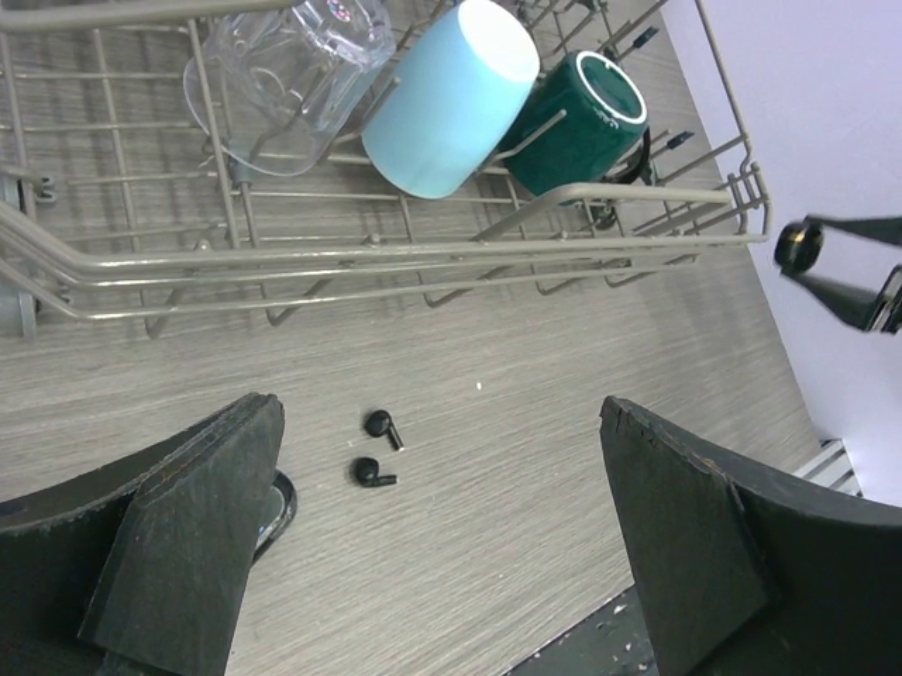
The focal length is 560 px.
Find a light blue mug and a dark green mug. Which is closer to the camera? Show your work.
Light blue mug: at (468, 73), depth ≈ 29.8 cm
Dark green mug: at (606, 120), depth ≈ 38.2 cm
Depths: 29.8 < 38.2
Answer: light blue mug
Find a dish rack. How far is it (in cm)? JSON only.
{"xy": [133, 221], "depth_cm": 27.7}
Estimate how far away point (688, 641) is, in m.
0.10
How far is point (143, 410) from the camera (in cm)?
28.5
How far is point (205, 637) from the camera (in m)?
0.10
